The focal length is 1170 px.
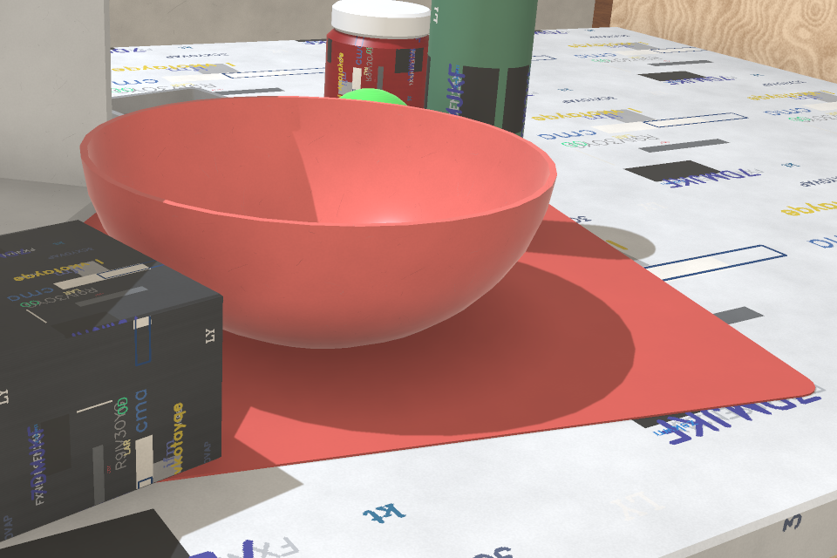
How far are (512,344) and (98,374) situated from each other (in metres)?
0.20

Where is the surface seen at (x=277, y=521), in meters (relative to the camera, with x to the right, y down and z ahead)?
(-0.044, 0.075, 0.361)

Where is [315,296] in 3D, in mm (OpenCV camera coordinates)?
(-37, 6, 418)

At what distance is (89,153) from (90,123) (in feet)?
0.50

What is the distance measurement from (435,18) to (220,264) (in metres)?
0.22

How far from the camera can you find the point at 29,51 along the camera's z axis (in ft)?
1.99

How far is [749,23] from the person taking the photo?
119.4cm

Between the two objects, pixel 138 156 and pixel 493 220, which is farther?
pixel 138 156

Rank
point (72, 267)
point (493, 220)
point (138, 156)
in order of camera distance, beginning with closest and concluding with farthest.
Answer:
point (72, 267) < point (493, 220) < point (138, 156)

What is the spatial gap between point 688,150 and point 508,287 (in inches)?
12.95

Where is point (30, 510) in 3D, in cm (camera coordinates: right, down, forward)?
(-11.4, 6.8, 34.2)

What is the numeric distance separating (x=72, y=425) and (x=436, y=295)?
0.15 metres

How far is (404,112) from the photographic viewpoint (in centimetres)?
57.5

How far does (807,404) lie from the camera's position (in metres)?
0.46

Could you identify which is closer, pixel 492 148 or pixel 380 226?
pixel 380 226

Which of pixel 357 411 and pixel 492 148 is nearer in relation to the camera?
pixel 357 411

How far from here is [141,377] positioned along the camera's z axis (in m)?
0.36

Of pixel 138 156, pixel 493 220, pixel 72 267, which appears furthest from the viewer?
pixel 138 156

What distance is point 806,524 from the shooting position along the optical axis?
0.40 metres

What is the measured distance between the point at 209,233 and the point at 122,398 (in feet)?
0.25

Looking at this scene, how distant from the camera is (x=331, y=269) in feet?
1.34

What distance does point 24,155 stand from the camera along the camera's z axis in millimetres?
627

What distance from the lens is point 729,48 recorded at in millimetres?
1221
